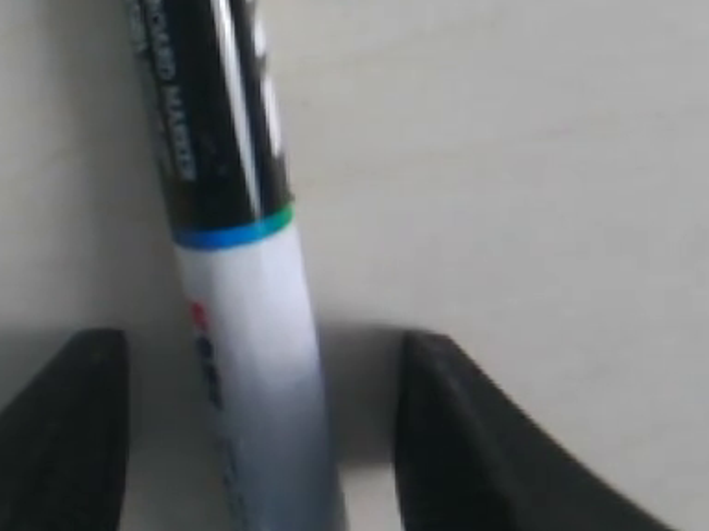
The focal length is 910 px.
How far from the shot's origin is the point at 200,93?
0.096 metres

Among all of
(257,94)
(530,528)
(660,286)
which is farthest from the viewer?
(660,286)

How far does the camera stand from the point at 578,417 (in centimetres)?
13.3

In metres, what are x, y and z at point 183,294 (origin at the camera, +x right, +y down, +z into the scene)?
(-0.022, 0.004, 0.119)

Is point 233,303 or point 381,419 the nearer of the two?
point 233,303

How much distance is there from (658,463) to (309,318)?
2.20 inches

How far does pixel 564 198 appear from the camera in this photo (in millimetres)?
119

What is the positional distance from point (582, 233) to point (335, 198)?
0.106ft

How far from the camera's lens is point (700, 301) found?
0.127 m

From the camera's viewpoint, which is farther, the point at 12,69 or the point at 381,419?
the point at 381,419

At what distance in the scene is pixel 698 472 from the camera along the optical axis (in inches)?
5.43

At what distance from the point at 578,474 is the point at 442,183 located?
4.1 centimetres

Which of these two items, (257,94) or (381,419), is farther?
(381,419)

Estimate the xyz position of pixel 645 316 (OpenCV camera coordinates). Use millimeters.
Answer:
(38, 6, 127)

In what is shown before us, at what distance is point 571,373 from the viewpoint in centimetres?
13.0

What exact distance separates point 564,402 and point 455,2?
0.188 ft

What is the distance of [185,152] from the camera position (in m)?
0.099

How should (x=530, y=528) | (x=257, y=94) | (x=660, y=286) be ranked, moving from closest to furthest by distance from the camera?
(x=530, y=528), (x=257, y=94), (x=660, y=286)

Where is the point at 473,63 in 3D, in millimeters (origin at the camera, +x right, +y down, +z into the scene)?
(15, -25, 111)

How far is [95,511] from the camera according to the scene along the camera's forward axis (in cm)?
10.2

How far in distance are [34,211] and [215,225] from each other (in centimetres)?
2.7

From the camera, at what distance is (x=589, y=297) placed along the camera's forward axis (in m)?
0.125

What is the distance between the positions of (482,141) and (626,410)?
0.044 m
